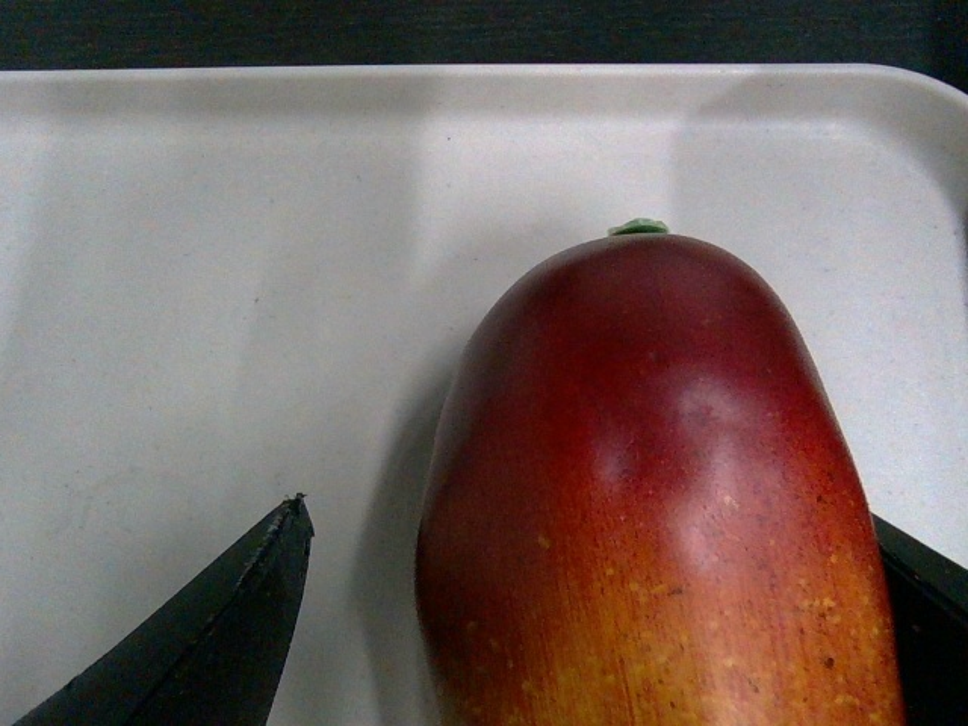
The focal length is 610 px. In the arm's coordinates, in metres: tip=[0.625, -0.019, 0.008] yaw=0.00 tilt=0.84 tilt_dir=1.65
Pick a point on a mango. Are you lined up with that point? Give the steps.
Mango: at (660, 501)
Where the gripper would land if it went straight down: (551, 513)
Gap right in the image ~ 0.012 m
Gap up in the image ~ -0.002 m
Image right, in the arm's axes = (cos(yaw), sin(yaw)) = (cos(0.00), sin(0.00)) = (1.000, 0.000)
Image up, in the arm's axes = (-sin(yaw), cos(yaw)) = (0.000, 1.000)
Move = gap right * image right + gap up * image up = 0.012 * (1.000, 0.000) + (-0.002) * (0.000, 1.000) = (0.012, -0.002) m
New position = tip + move = (0.625, -0.019) + (0.012, -0.002) = (0.637, -0.021) m
Length of the move = sqrt(0.012**2 + (-0.002)**2) = 0.012 m
Lined up (within 0.02 m)? 0.012 < 0.02, so yes
